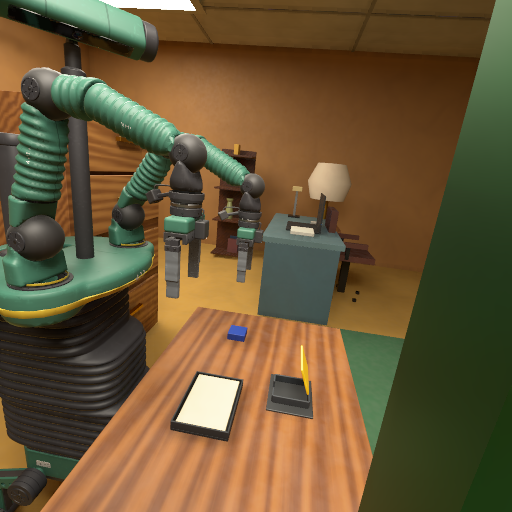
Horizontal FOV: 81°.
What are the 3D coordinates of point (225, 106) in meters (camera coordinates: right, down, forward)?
(-0.463, -2.269, 4.493)

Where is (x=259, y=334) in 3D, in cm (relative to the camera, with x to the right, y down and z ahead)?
(1.3, 29.2, 110.2)

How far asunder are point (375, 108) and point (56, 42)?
175.44 inches

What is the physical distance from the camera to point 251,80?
14.267 feet

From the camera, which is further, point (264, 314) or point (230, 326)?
point (264, 314)

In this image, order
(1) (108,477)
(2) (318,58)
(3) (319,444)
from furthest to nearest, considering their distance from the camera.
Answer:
(2) (318,58) → (3) (319,444) → (1) (108,477)

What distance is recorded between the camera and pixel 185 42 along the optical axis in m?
4.340

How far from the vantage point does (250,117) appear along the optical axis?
4.484 meters

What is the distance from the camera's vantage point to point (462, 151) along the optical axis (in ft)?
0.176

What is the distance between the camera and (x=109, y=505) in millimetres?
516

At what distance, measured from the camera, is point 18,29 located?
11.323 ft

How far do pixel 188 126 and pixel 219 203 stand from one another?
4.421ft

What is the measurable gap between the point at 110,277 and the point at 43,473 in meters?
0.775

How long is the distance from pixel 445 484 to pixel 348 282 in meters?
4.059

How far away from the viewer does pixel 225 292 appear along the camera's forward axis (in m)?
3.212

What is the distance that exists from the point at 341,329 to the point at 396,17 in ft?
10.887

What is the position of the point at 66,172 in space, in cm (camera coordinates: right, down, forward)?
(-83.7, -36.9, 130.7)

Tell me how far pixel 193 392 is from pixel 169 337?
64.38 inches

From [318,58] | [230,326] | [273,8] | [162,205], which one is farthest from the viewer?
[162,205]

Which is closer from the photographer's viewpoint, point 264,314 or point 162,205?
point 264,314

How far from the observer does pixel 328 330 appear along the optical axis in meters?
1.181

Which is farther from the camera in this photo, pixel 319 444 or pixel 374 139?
pixel 374 139

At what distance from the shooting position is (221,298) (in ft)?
10.028
